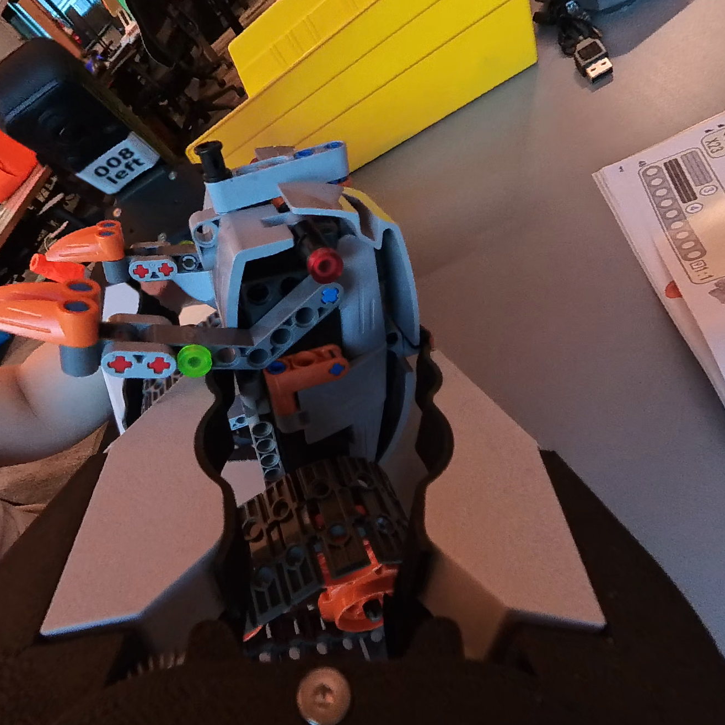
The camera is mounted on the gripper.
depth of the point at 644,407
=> 18.6 centimeters
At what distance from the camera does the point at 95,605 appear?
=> 5.9 centimeters
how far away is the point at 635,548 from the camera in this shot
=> 7.3 centimeters
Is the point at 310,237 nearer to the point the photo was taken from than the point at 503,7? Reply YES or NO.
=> YES
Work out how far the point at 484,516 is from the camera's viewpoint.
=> 7.7 centimeters
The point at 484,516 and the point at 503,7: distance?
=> 36.5 centimeters
